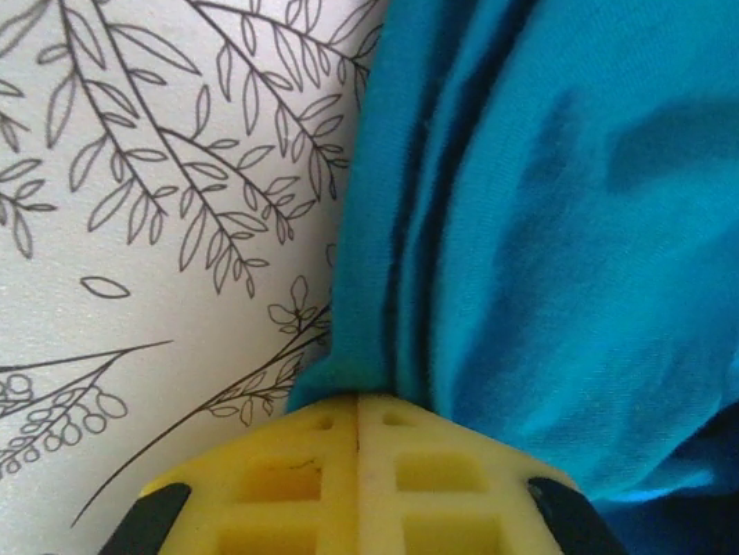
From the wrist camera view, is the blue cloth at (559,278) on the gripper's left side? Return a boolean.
False
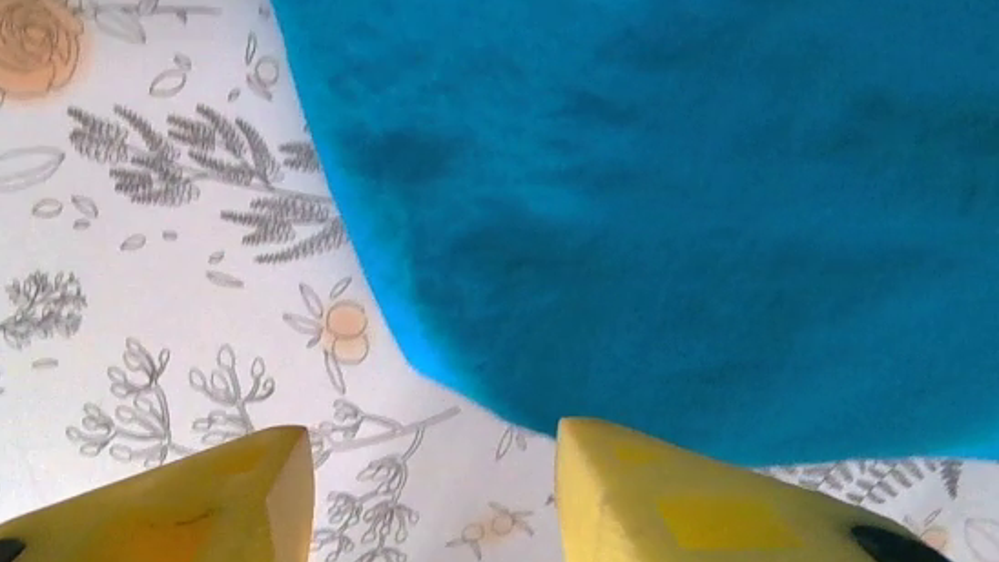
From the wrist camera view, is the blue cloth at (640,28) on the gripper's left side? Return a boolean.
False
